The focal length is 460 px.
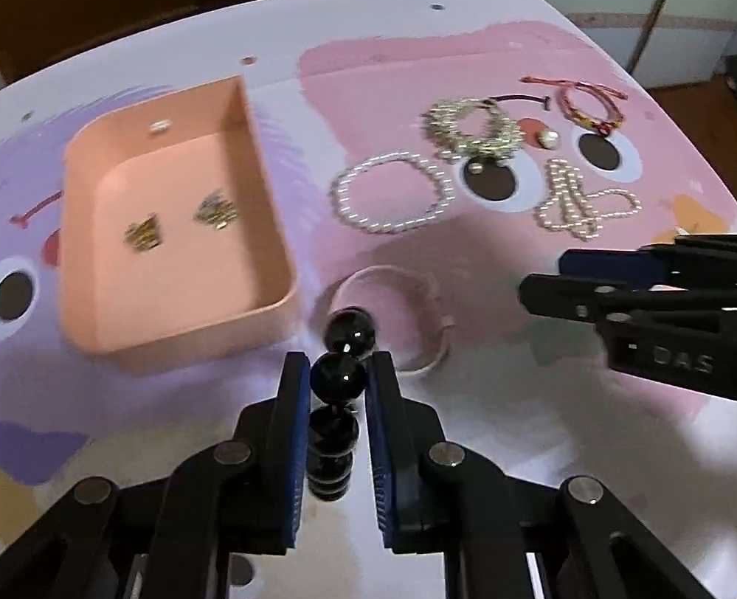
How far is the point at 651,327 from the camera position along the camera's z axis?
0.405 ft

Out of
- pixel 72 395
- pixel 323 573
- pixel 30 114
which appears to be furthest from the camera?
pixel 30 114

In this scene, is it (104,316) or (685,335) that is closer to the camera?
(685,335)

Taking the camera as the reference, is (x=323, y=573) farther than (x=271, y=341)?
No

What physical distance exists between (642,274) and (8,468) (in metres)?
0.365

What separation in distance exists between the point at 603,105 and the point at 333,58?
9.89 inches

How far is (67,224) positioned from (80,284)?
1.46 inches

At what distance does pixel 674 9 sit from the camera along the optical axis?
1.022m

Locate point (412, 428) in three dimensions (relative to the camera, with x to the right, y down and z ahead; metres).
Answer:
(0.009, 0.027, 0.093)

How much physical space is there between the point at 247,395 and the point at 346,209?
128mm

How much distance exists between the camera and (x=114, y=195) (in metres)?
0.280

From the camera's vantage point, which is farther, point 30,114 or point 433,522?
point 30,114

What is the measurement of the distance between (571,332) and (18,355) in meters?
0.345

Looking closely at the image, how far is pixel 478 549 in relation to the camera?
2.36 inches

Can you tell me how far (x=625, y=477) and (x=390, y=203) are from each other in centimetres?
22.4

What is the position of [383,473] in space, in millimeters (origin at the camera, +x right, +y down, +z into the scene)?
(3, 33, 83)

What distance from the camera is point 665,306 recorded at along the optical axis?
135 mm

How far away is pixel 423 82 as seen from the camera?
0.345 m

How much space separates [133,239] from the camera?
0.258 meters

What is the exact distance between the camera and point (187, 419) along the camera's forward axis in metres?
0.222

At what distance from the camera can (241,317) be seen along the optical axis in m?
0.202

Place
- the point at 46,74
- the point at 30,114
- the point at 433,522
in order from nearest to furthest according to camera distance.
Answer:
the point at 433,522 < the point at 30,114 < the point at 46,74

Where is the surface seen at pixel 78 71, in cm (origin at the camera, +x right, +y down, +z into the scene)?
(-29.3, -22.7, 34.9)
